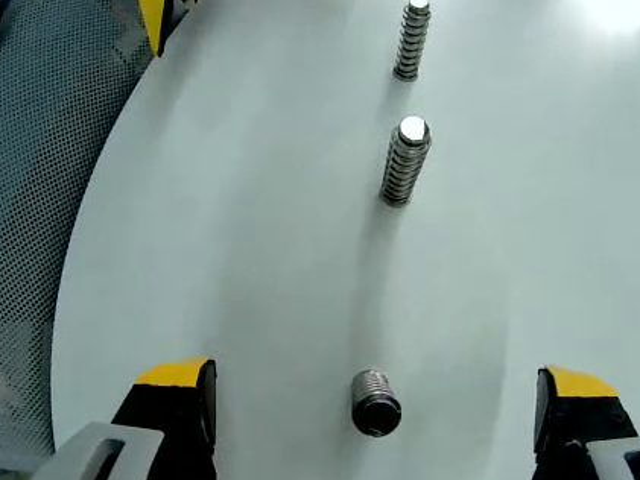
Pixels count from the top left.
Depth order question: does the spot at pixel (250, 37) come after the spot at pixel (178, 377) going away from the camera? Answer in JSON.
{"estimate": true}
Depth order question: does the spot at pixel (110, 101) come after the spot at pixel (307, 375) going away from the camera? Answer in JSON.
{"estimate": true}
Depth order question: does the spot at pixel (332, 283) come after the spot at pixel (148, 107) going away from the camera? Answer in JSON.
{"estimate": false}
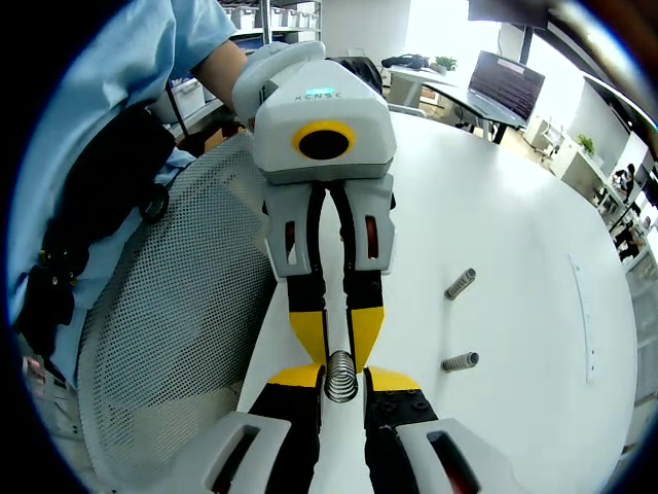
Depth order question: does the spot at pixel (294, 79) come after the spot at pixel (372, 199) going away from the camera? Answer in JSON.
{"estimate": false}
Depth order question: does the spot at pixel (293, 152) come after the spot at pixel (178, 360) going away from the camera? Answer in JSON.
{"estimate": false}
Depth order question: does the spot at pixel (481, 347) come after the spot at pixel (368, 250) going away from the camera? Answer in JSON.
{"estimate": true}
